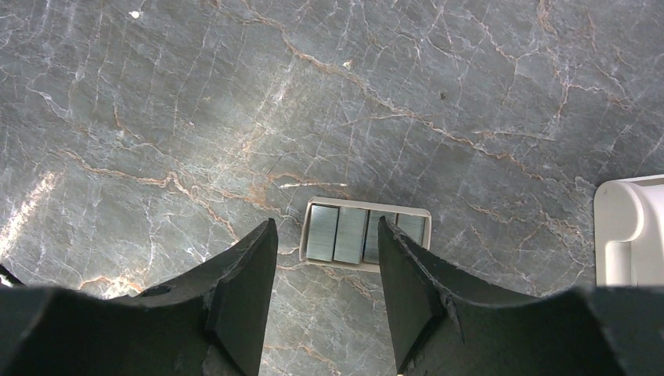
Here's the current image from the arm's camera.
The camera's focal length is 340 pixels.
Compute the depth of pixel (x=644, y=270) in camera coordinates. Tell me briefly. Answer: It's roughly 13.3 cm from the lens.
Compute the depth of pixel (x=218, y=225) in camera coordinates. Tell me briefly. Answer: It's roughly 17.5 cm from the lens.
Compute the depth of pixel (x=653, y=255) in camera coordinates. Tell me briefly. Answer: It's roughly 12.7 cm from the lens.
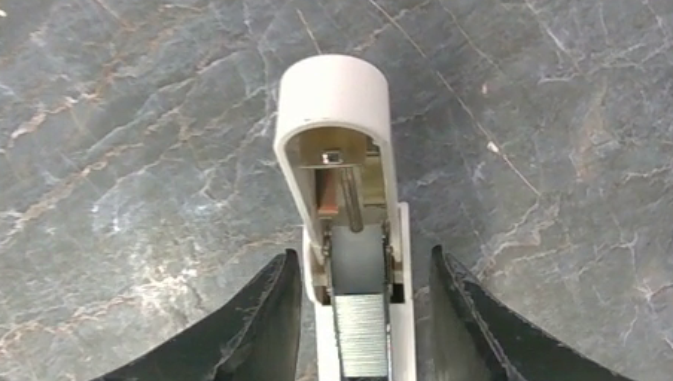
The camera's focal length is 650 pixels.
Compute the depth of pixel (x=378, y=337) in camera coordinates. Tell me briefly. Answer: It's roughly 17.0 cm from the lens.
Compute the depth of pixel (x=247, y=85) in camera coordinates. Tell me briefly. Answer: It's roughly 18.7 cm from the lens.
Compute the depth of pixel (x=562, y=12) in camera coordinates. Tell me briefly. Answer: It's roughly 17.7 cm from the lens.
